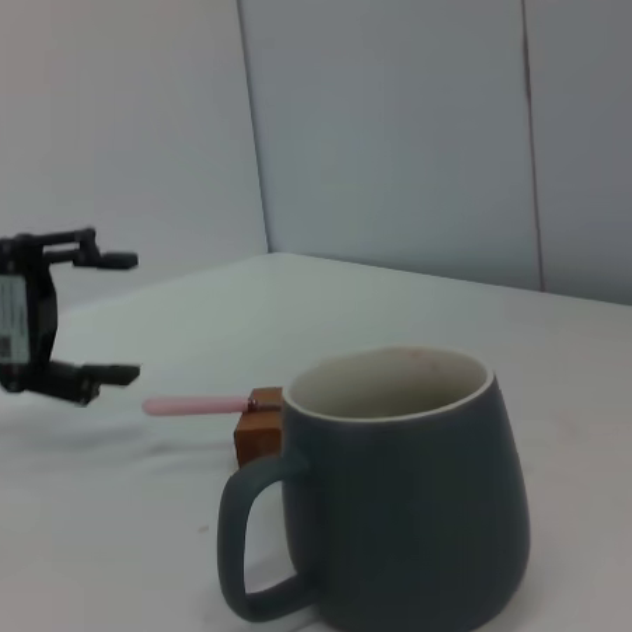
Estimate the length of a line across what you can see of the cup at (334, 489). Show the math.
Real size ≈ 10.9 cm
Edge pixels: (224, 489), (523, 489)
Size in the image = 523 - 224 = 299 px
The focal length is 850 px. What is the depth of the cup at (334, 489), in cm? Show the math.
Distance = focal length * real size / size in the image = 850 * 10.9 / 299 = 31.0 cm
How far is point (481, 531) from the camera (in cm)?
29.2
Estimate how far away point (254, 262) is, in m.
1.001
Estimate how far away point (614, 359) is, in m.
0.549
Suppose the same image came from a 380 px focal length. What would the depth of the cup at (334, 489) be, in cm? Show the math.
Distance = focal length * real size / size in the image = 380 * 10.9 / 299 = 13.9 cm
